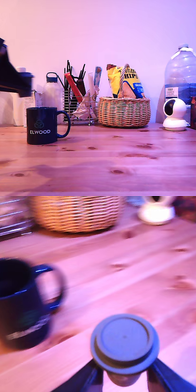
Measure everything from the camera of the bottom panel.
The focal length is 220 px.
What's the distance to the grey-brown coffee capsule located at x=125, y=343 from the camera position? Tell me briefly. Close to 4.0 inches.
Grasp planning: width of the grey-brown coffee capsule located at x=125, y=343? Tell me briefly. About 1.3 inches across.
